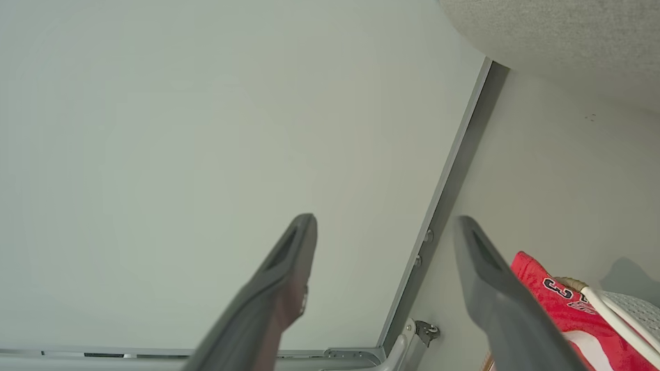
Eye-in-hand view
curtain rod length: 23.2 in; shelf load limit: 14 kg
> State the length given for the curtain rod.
23.2 in
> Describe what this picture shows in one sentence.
Two dark grey gripper fingers reach toward a large, pale board with a metal frame, with a red-and-white item bearing lettering at the lower right.
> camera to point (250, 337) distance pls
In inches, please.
2.9
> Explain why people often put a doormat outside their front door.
It lets people wipe dirt and moisture off their shoes before coming inside.
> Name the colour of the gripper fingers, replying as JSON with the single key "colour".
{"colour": "dark grey"}
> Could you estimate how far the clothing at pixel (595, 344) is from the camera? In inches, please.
13.2
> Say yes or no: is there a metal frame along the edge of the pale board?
Yes, there is.
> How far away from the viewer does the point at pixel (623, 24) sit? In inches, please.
6.9
